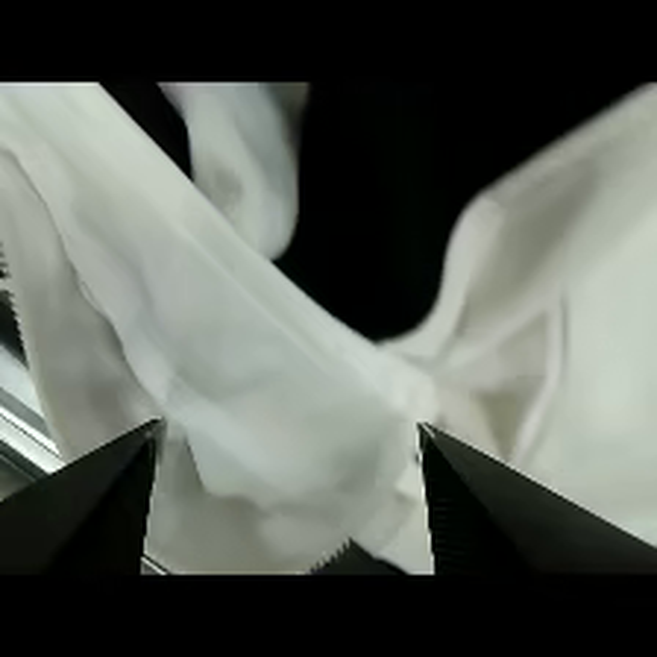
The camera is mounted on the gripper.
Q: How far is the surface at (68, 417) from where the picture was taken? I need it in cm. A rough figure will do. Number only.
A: 26
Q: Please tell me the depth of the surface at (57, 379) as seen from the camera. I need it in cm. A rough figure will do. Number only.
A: 25
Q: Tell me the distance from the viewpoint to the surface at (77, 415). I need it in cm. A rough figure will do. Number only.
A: 25
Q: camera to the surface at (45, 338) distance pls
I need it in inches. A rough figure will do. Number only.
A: 10
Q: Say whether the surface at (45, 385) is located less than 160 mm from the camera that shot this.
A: no
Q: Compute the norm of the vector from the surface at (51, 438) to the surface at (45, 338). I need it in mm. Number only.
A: 49
